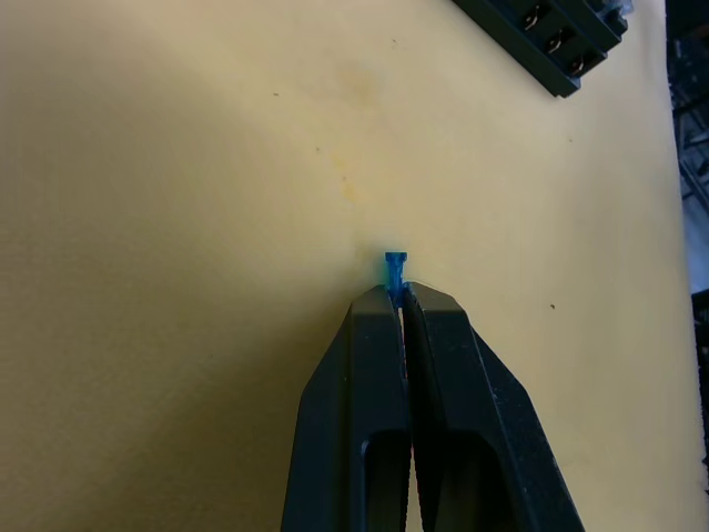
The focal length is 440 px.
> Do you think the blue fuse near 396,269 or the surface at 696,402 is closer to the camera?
the blue fuse near 396,269
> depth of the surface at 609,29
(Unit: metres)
0.162 metres
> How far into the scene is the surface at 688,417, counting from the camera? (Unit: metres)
0.165 metres
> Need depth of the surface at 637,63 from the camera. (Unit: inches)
10.6 inches
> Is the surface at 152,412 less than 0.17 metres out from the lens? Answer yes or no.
yes
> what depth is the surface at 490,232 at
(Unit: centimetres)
13.1 centimetres
